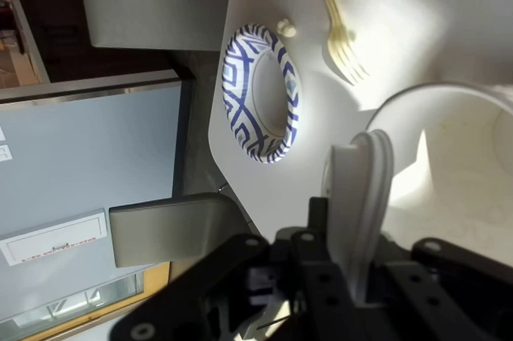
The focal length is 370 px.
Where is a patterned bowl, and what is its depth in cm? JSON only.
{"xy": [257, 81], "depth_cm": 46.1}
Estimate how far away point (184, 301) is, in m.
0.095
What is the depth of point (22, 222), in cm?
234.1
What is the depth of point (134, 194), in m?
2.752
